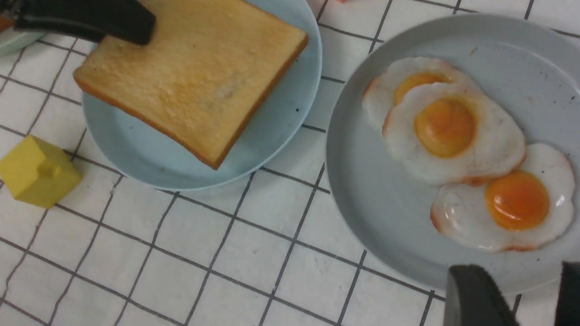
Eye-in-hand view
From the camera's viewpoint, the farther of the point at column 328, row 111 and the point at column 41, row 29 is the point at column 328, row 111.
From the camera's viewpoint, the farther of the point at column 566, row 148 and the point at column 54, row 124 is the point at column 54, row 124.
From the camera's viewpoint, the farther of the point at column 190, row 259 and the point at column 58, row 45 is the point at column 58, row 45.
